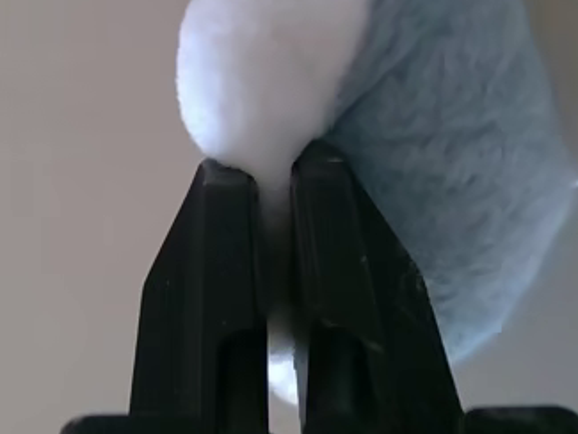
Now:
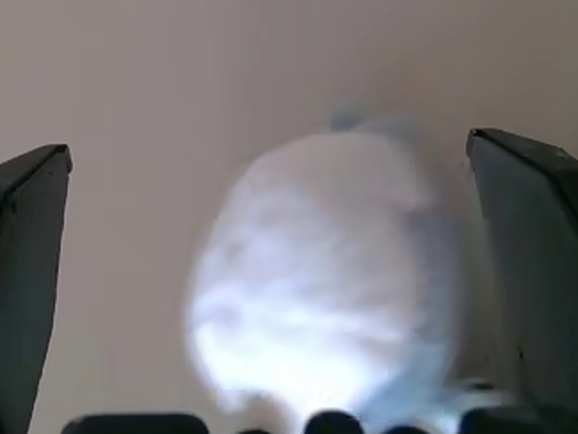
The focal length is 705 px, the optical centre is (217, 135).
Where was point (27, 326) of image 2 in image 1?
on the gripper
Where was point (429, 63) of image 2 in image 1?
out of view
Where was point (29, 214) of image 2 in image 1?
on the gripper
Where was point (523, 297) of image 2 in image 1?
on the gripper
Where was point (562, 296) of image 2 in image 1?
on the gripper
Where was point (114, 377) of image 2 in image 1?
out of view
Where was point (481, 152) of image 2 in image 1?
on the gripper
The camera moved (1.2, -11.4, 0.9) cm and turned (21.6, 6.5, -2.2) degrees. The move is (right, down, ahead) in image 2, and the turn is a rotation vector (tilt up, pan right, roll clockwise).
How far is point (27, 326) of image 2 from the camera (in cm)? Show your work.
Match in image 1: it moves with the camera, so can't triangulate
Depth by eye ≈ 9.7 cm
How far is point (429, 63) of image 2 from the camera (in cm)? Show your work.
Match in image 1: out of view, so can't triangulate
Depth by eye ≈ 26.2 cm
